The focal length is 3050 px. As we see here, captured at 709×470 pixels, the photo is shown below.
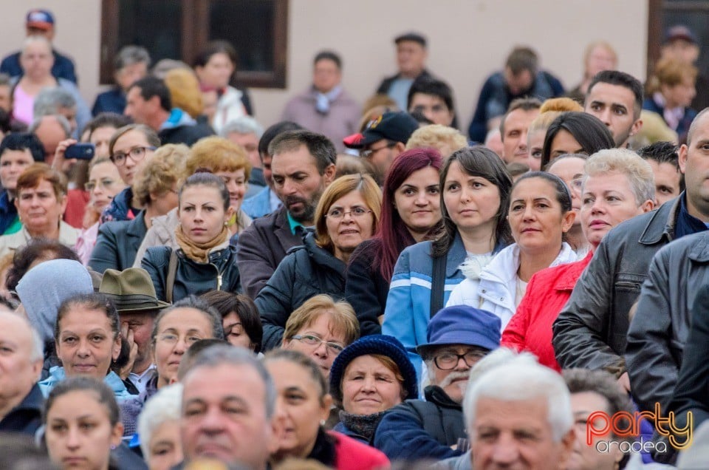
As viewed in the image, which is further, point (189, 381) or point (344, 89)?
point (344, 89)

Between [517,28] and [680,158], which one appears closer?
[680,158]

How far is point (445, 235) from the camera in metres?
14.6

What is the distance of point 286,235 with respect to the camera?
1714 cm

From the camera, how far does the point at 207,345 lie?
12609 mm

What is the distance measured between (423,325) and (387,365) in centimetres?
97

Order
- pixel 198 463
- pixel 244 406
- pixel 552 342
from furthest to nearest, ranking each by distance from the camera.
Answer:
1. pixel 552 342
2. pixel 244 406
3. pixel 198 463

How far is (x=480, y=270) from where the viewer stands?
1405 cm

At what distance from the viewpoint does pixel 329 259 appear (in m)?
15.8

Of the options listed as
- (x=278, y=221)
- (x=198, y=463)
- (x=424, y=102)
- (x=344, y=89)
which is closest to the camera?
(x=198, y=463)

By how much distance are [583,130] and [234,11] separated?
12.9 meters

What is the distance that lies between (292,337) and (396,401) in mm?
1505

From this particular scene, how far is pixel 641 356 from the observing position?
1134 centimetres

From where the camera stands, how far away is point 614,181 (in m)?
13.5

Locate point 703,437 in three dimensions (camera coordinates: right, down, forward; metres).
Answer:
(1.03, 0.60, 8.96)

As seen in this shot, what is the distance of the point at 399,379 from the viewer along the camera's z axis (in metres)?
13.3

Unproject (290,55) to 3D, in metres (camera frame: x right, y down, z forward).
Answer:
(-0.59, -1.65, 28.02)

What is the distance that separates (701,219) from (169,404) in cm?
251

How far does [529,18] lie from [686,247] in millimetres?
16457

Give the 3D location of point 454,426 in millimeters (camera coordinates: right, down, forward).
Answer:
(408, 779, 12445)

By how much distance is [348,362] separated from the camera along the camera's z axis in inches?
525

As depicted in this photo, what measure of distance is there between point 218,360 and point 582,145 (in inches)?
250
